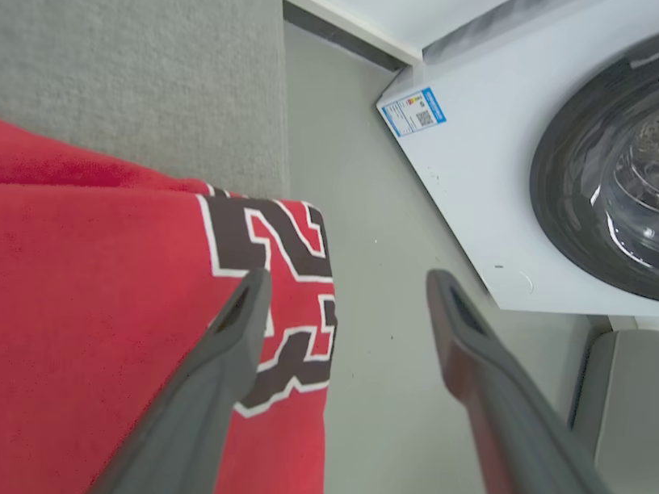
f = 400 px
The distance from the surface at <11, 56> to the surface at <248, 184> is 4.2 in.
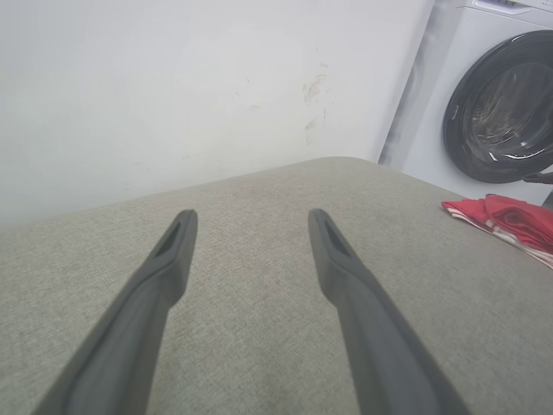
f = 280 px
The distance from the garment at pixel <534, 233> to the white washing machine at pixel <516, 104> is 31.3 in.
